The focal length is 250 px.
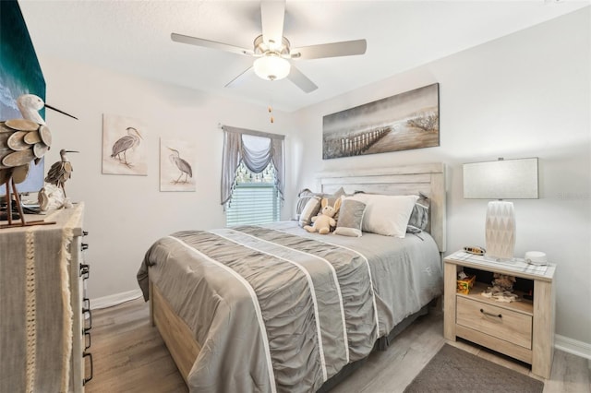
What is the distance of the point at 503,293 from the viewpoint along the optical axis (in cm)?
195

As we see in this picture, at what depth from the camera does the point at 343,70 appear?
2.88 m

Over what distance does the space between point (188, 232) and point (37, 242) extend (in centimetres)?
165

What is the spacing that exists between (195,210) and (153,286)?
1.41m

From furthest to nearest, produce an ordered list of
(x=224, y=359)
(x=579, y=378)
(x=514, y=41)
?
(x=514, y=41), (x=579, y=378), (x=224, y=359)

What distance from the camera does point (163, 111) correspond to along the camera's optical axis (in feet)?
10.3

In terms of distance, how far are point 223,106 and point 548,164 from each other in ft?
11.7

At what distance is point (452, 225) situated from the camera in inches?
100

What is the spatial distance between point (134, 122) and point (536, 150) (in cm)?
394

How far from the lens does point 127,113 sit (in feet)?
9.50

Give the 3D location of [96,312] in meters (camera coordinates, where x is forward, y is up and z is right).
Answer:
(2.61, -1.19, -2.04)

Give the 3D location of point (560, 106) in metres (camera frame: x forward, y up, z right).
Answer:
(1.98, 0.70, 2.06)

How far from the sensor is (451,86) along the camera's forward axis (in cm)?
257

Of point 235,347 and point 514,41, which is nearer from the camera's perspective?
point 235,347

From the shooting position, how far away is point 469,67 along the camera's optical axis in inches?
96.3

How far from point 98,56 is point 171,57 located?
0.71 meters

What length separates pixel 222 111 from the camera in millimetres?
3602

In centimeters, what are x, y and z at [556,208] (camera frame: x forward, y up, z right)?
(198, -10, 203)

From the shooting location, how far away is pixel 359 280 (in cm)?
162

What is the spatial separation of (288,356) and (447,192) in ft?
7.35

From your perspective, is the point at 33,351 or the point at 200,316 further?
the point at 200,316

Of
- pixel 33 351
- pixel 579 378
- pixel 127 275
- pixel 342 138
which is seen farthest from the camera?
pixel 342 138
